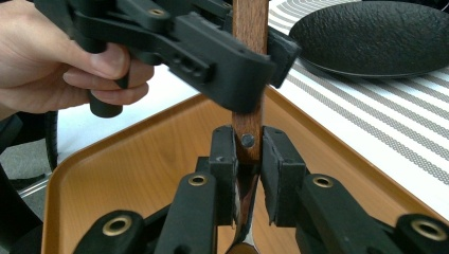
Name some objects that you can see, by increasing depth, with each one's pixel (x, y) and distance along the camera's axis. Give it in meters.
- striped placemat: [400, 126], 0.226 m
- brown wooden tray: [139, 168], 0.244 m
- black frying pan: [377, 38], 0.322 m

